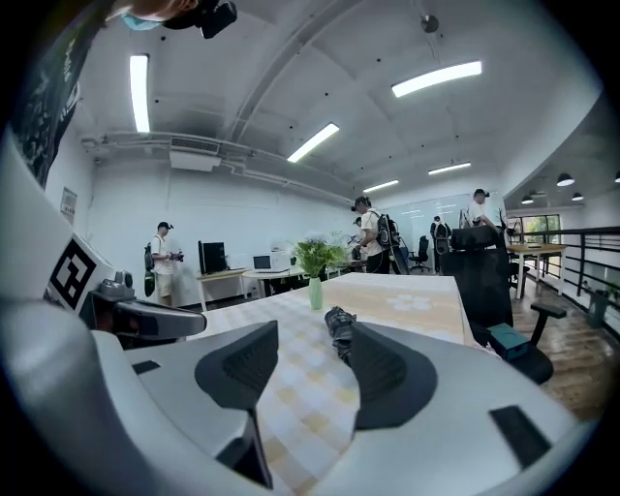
> Is the spot at pixel (241, 212) or is the spot at pixel (352, 173) the farther one from the camera?
The spot at pixel (352, 173).
> Quick one: depth of the spot at pixel (393, 181)?
4.57 m.
> Estimate the true distance between the spot at pixel (393, 181) and the spot at pixel (427, 211).
1.93 m.
> Would you say the spot at pixel (427, 211) sits under 10 m away from the camera?
Yes.
> Tell me the distance between the camera and the spot at pixel (323, 239).
0.50 m.
> Can you tell if the spot at pixel (221, 251) is more than 2 m away from the camera?
Yes.
> Can you tell how far the spot at pixel (401, 181) is from the camera?
5.39 m.
